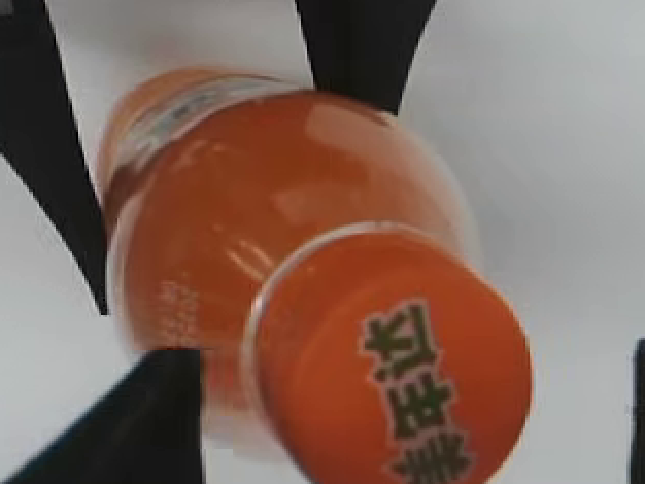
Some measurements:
I need to know which is nearer the camera, the spot at pixel x=586, y=182 or the spot at pixel x=378, y=394.
Answer:
Out of the spot at pixel x=586, y=182 and the spot at pixel x=378, y=394, closest to the camera is the spot at pixel x=378, y=394.
Which one is more in the foreground, the spot at pixel x=369, y=165 or the spot at pixel x=102, y=126?
Answer:
Comparing how far the spot at pixel x=369, y=165 and the spot at pixel x=102, y=126 are from the camera, the nearer is the spot at pixel x=369, y=165.
How far is the spot at pixel x=149, y=342 away from the spot at pixel x=369, y=165?
Answer:
The distance from the spot at pixel x=149, y=342 to the spot at pixel x=369, y=165 is 0.040 meters.
Range to the spot at pixel x=316, y=379?
Answer:
From the viewpoint of this photo, the spot at pixel x=316, y=379 is 0.105 meters away.
From the camera, how far is the spot at pixel x=145, y=318?
Answer:
The spot at pixel x=145, y=318 sits 0.147 meters from the camera.
what is distance of the spot at pixel x=149, y=342 to the camera
Answer:
The picture puts the spot at pixel x=149, y=342 at a depth of 0.147 meters.
Find the real distance, not the image one, between the spot at pixel x=378, y=394 and the spot at pixel x=102, y=126.
Answer:
The straight-line distance between the spot at pixel x=378, y=394 and the spot at pixel x=102, y=126 is 0.236 meters.
What is the direct line distance between the spot at pixel x=586, y=182 and the spot at pixel x=316, y=379?
Answer:
The straight-line distance between the spot at pixel x=586, y=182 and the spot at pixel x=316, y=379 is 0.278 meters.
